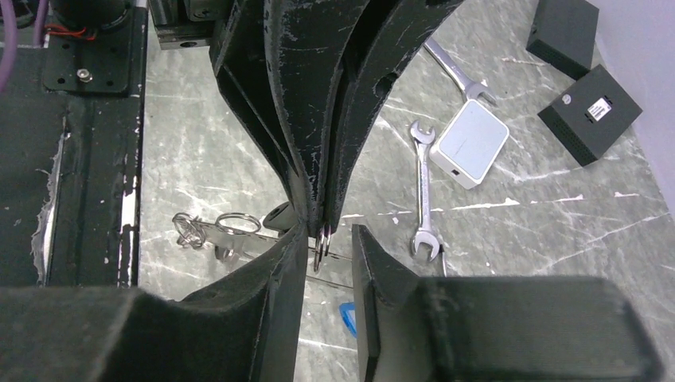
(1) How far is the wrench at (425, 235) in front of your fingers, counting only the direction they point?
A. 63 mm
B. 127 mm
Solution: B.
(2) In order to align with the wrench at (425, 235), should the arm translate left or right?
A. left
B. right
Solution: B.
